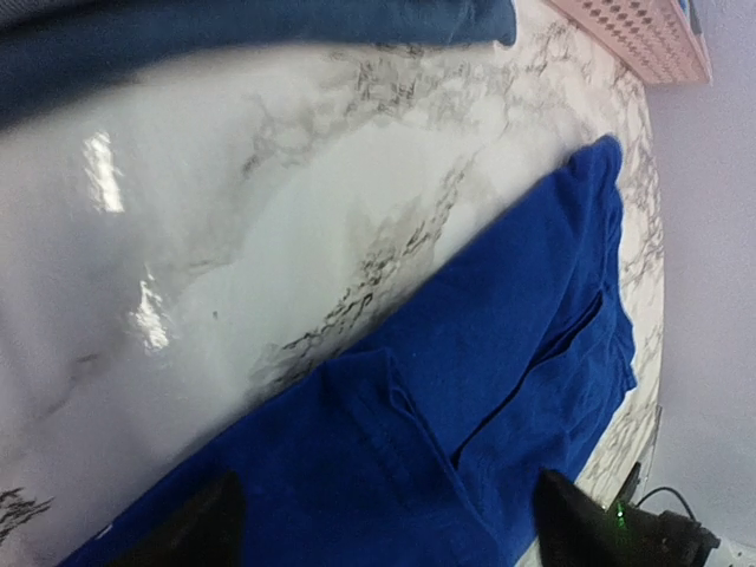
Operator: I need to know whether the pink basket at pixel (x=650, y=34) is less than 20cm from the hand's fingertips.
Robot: no
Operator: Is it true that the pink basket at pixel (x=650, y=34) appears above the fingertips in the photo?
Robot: yes
